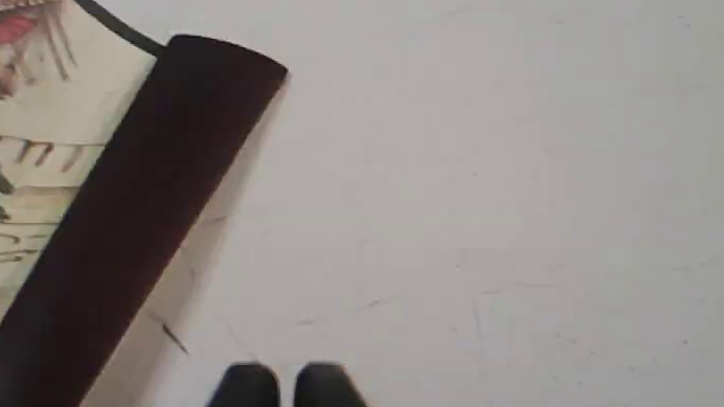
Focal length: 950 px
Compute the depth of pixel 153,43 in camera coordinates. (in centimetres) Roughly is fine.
about 23cm
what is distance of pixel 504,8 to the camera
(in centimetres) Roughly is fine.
about 23cm
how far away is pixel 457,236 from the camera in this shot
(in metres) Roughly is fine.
about 0.20m
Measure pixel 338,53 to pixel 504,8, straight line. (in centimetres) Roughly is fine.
about 4cm
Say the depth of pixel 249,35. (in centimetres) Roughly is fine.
about 23cm
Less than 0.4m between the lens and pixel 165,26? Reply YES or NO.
YES
